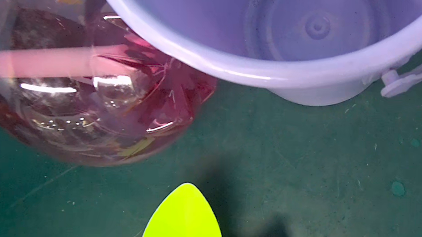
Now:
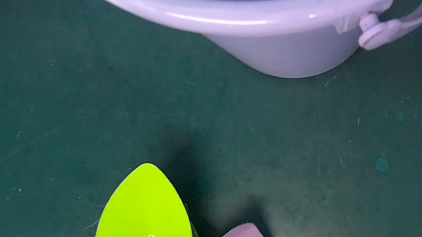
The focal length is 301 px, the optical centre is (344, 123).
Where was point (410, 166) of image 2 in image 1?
out of view
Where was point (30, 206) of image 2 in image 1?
[81, 218]
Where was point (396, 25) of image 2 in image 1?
[413, 79]
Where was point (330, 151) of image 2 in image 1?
[349, 173]
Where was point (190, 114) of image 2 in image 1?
[223, 137]
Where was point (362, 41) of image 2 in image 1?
[384, 93]
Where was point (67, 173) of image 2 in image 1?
[114, 189]
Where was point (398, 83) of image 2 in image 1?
[413, 111]
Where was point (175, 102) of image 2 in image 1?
[210, 127]
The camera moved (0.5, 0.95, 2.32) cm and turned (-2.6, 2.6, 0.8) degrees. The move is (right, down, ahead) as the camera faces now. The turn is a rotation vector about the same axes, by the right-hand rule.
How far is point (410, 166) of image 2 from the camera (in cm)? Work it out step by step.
In image 1: out of view, so can't triangulate
Depth ≈ 28.3 cm
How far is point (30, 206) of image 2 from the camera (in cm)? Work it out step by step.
In image 1: (81, 218)
Lens distortion: small, but non-square pixels can throw off triangulation
Depth ≈ 25.3 cm
